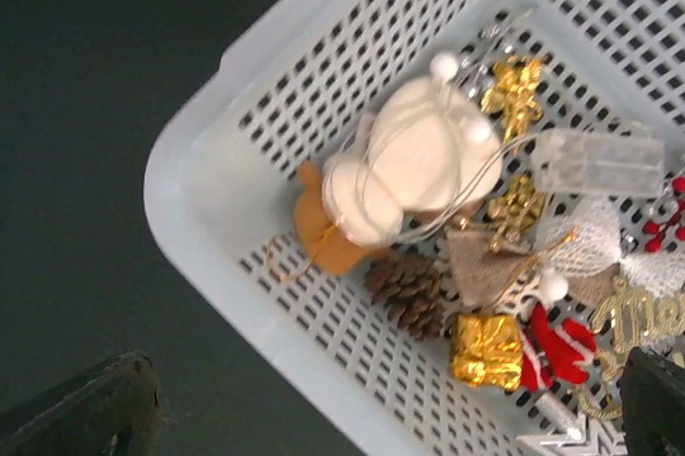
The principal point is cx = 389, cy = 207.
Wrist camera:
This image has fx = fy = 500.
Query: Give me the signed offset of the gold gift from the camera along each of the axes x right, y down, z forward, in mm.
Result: (47, 72, 245)
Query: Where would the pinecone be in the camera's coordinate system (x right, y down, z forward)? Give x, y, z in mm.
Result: (10, 44, 250)
